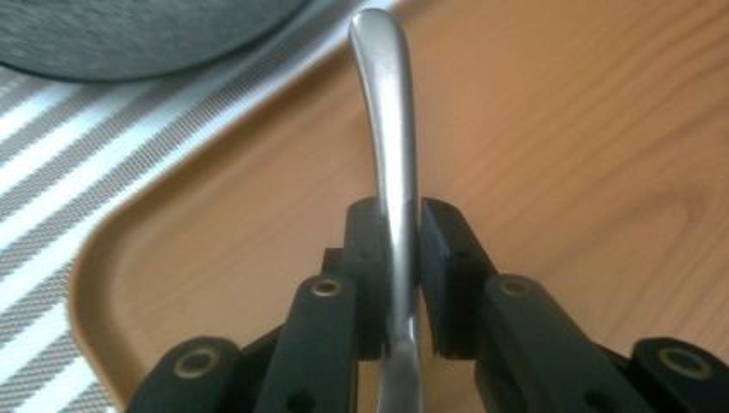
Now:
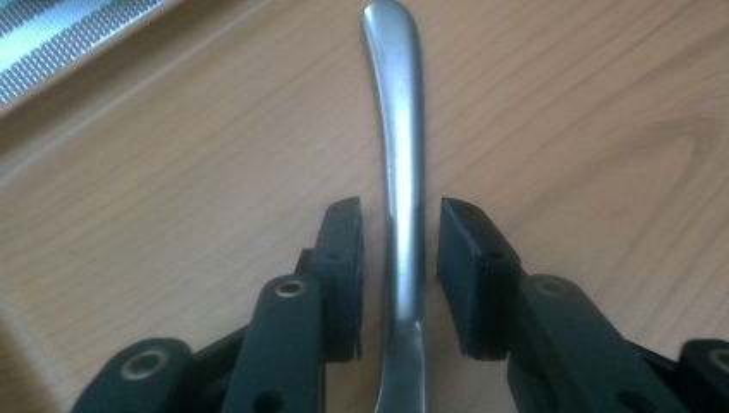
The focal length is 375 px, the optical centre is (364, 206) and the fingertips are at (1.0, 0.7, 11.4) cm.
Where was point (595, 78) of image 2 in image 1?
[601, 153]
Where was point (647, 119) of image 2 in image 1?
[646, 188]
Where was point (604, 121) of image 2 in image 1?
[609, 190]
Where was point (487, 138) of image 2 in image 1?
[511, 206]
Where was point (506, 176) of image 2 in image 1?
[529, 238]
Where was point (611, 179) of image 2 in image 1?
[617, 240]
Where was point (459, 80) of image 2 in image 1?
[487, 158]
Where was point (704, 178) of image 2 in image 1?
[697, 238]
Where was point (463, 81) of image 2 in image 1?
[490, 159]
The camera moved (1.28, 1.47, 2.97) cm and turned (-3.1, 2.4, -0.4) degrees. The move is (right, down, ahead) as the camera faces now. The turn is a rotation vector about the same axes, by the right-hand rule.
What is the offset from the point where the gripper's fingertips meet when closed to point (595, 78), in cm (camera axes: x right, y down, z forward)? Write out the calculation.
In image 1: (601, 153)
Lens distortion: small
Without the rotation = (601, 153) rotated by (3.1, -2.4, 0.4) degrees = (582, 135)
Parallax in y = 135 − 78 = 57 px
Pixels from centre = 135 − 206 = -71 px
Depth = (focal length × move down − pixels from centre × move ahead) / parallax = (375 × 1.47 − (-71) × 2.97) / 57 = (551.25 − (-210.87)) / 57 = 762.12 / 57 = 13.4 cm
Right of the camera ≈ 8.4 cm
Down from the camera ≈ -4.7 cm
From the fingertips = (right, down, depth) − fingertips = (8.4, -4.7, 13.4) − (1.0, 0.7, 11.4) = (7.4, -5.4, 2.0) cm
Would closing now pinch that exact spot? no
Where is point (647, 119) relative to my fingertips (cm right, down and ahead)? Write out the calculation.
In image 1: (646, 188)
Lens distortion: small
Without the rotation = (646, 188) rotated by (3.1, -2.4, 0.4) degrees = (623, 170)
Parallax in y = 170 − 119 = 51 px
Pixels from centre = 170 − 206 = -36 px
Depth = (focal length × move down − pixels from centre × move ahead) / parallax = (375 × 1.47 − (-36) × 2.97) / 51 = (551.25 − (-106.92)) / 51 = 658.17 / 51 = 12.9 cm
Right of the camera ≈ 9.9 cm
Down from the camera ≈ -3.0 cm
From the fingertips = (right, down, depth) − fingertips = (9.9, -3.0, 12.9) − (1.0, 0.7, 11.4) = (8.9, -3.7, 1.5) cm
Would closing now pinch that exact spot? no
